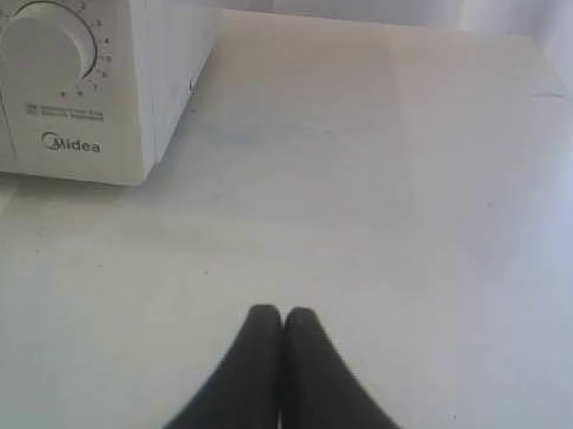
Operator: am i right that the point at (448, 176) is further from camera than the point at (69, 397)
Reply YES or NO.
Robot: YES.
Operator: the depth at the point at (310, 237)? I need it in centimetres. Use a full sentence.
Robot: In camera coordinates, the point at (310, 237) has a depth of 38.6 cm.
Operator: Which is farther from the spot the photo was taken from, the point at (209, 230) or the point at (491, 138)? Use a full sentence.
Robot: Comparing how far the point at (209, 230) and the point at (491, 138) are from the camera, the farther is the point at (491, 138).
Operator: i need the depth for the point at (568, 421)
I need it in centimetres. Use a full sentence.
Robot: Along the camera's viewing axis, the point at (568, 421) is 29.6 cm out.
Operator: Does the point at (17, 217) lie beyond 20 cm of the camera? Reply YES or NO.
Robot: YES.
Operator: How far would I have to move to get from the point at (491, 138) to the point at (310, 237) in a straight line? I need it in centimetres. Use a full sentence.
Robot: The direct distance between the point at (491, 138) and the point at (310, 237) works out to 21.1 cm.
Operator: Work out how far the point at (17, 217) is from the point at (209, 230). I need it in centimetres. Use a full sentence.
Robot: The straight-line distance between the point at (17, 217) and the point at (209, 230) is 12.3 cm.
